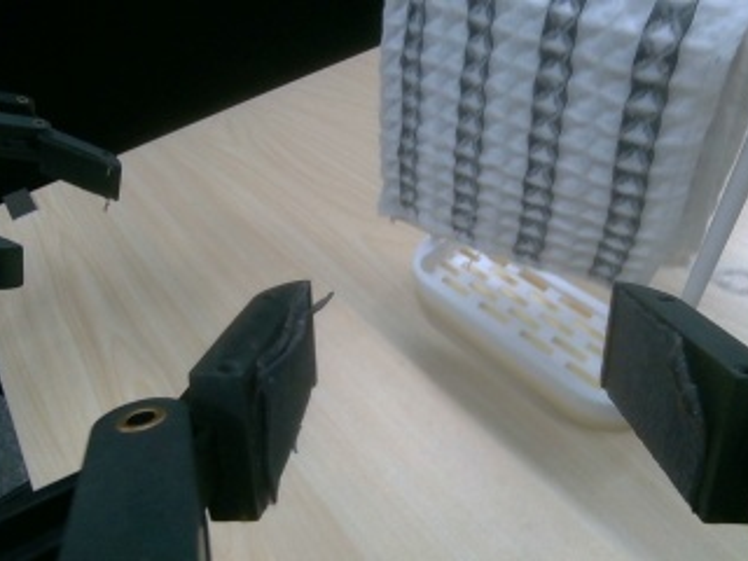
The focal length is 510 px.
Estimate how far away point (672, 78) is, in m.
0.15
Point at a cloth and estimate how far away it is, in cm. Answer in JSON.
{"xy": [552, 122], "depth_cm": 18.5}
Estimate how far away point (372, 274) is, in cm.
34.9
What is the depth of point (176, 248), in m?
0.39
